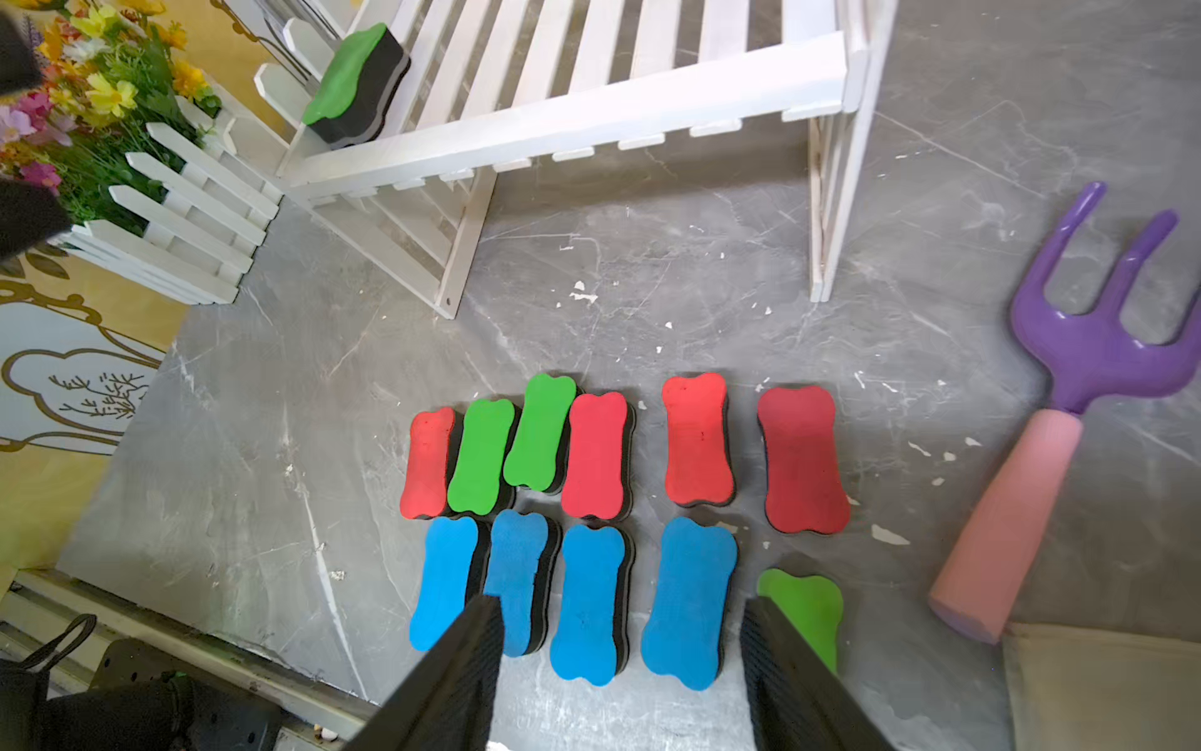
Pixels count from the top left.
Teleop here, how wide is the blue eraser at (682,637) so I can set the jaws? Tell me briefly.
About 3.4 cm across.
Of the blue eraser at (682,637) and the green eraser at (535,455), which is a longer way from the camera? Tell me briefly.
The green eraser, I'd say.
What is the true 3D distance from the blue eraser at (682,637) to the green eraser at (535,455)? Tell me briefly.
Around 12.5 cm, point to point.
